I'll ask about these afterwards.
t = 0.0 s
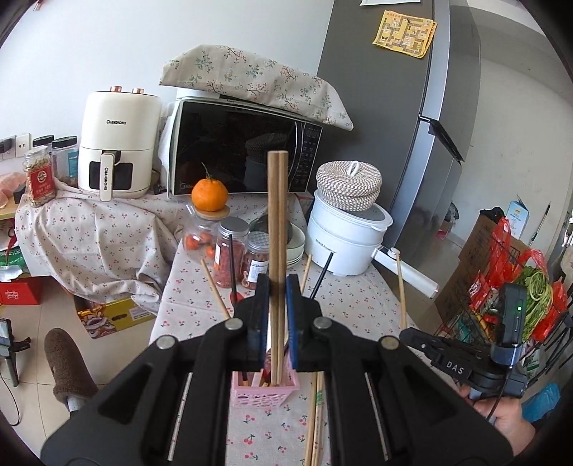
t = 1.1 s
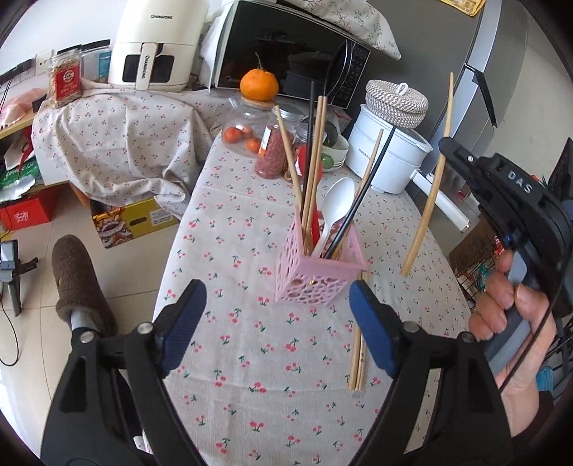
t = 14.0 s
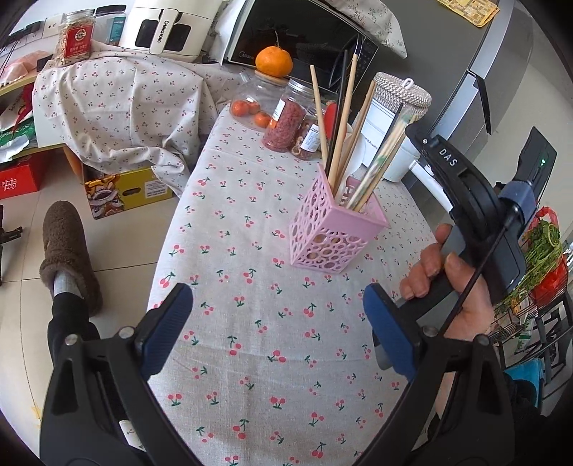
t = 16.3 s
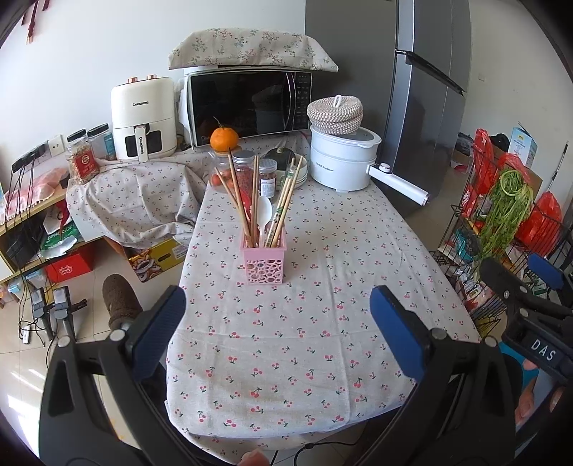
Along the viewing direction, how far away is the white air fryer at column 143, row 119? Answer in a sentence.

Looking through the camera, the white air fryer at column 143, row 119 is about 54.5cm away.

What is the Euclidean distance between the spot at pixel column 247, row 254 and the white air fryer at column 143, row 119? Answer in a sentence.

Between the spot at pixel column 247, row 254 and the white air fryer at column 143, row 119, the distance is 56.8cm.

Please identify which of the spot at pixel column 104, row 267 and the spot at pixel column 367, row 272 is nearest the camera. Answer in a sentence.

Of the spot at pixel column 104, row 267 and the spot at pixel column 367, row 272, the camera is closer to the spot at pixel column 367, row 272.

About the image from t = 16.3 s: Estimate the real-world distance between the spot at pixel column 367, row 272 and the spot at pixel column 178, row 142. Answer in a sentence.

distance from the spot at pixel column 367, row 272 to the spot at pixel column 178, row 142 is roughly 76.4cm

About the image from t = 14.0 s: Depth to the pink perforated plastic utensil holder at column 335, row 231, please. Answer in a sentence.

From the lens, the pink perforated plastic utensil holder at column 335, row 231 is about 21.5cm away.

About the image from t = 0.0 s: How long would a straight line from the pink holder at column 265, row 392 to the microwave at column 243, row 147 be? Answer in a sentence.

The segment joining the pink holder at column 265, row 392 and the microwave at column 243, row 147 has a length of 55.0cm.

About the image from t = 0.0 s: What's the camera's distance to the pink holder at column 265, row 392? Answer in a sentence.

The z-distance from the camera to the pink holder at column 265, row 392 is 20.6cm.

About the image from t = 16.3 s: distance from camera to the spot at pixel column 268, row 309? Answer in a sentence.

The z-distance from the camera to the spot at pixel column 268, row 309 is 37.2cm.

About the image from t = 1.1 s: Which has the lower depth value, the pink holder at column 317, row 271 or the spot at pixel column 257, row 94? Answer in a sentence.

For the pink holder at column 317, row 271 versus the spot at pixel column 257, row 94, closer to the camera is the pink holder at column 317, row 271.

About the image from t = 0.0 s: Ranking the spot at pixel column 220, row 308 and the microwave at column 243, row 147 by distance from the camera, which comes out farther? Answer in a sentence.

Between the spot at pixel column 220, row 308 and the microwave at column 243, row 147, the object deeper in the scene is the microwave at column 243, row 147.

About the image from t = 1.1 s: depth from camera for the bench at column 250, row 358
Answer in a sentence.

The estimated depth of the bench at column 250, row 358 from the camera is 20.5cm.

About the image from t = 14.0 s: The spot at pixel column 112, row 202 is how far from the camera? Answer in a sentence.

From the lens, the spot at pixel column 112, row 202 is about 48.8cm away.

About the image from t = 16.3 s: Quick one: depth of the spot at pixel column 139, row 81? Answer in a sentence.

Looking through the camera, the spot at pixel column 139, row 81 is about 48.0cm away.

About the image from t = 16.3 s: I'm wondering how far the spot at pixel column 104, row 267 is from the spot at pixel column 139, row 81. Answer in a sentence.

Measured in 3D, the distance from the spot at pixel column 139, row 81 to the spot at pixel column 104, row 267 is 79.8cm.

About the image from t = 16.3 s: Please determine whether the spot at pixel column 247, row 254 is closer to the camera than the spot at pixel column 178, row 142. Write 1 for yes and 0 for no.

1

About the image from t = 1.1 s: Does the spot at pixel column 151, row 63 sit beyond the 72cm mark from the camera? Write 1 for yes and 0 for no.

0

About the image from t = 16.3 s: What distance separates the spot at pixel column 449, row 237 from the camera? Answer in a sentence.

The depth at the spot at pixel column 449, row 237 is 55.0cm.

